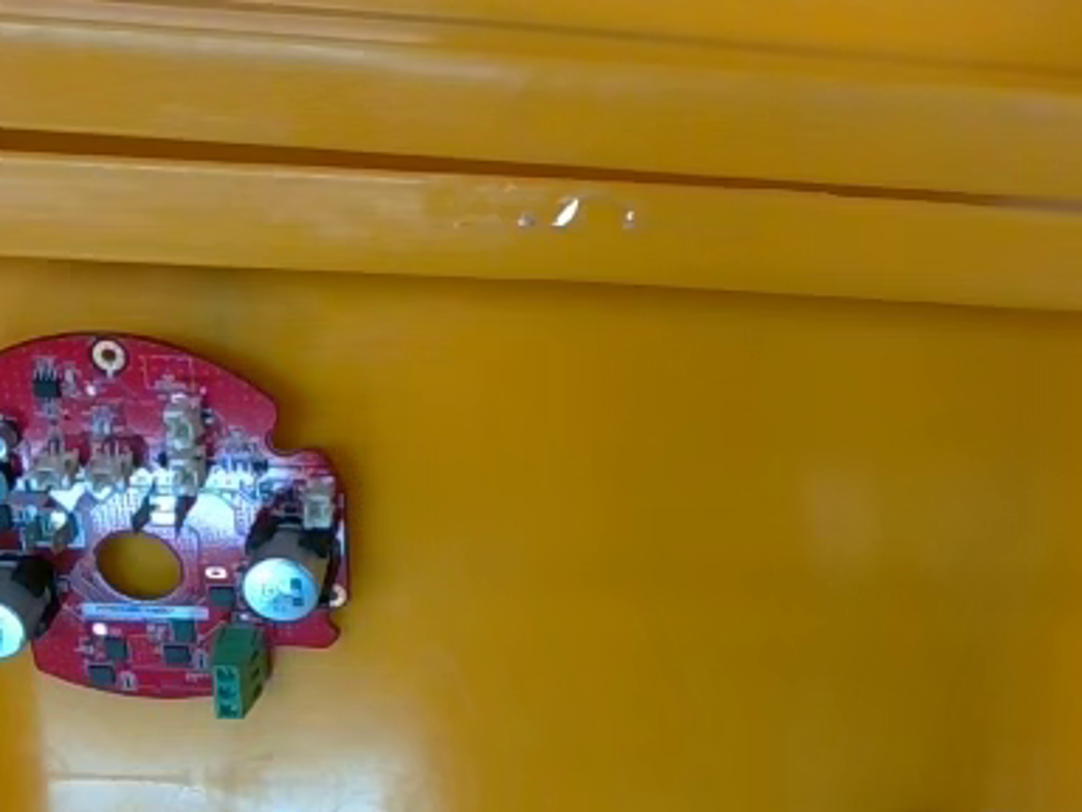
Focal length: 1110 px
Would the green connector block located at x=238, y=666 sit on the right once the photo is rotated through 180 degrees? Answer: Yes
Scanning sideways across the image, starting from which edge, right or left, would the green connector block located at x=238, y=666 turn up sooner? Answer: Left
